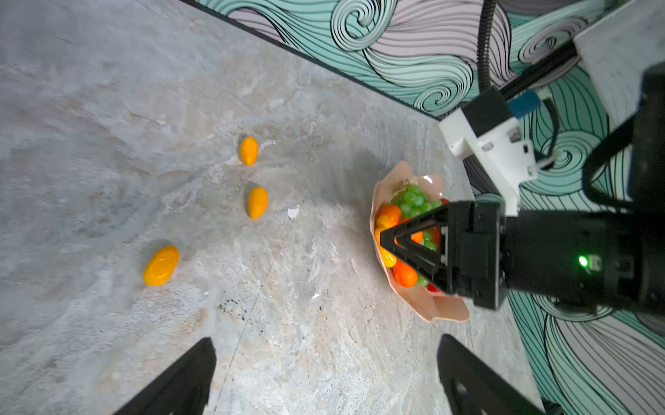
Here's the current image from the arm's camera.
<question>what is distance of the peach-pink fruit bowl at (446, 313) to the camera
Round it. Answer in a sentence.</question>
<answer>Relative to the camera, the peach-pink fruit bowl at (446, 313) sits at a depth of 0.35 m.</answer>
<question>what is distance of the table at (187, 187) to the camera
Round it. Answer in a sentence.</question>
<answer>Relative to the camera, the table at (187, 187) sits at a depth of 0.27 m.</answer>
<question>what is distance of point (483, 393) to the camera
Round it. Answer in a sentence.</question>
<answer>Relative to the camera, point (483, 393) sits at a depth of 0.07 m.</answer>
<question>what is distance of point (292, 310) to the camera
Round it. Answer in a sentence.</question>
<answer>Relative to the camera, point (292, 310) sits at a depth of 0.29 m.</answer>
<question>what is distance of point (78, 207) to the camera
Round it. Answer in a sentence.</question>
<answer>Relative to the camera, point (78, 207) sits at a depth of 0.22 m.</answer>
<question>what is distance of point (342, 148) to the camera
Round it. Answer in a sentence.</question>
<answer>Relative to the camera, point (342, 148) sits at a depth of 0.43 m.</answer>
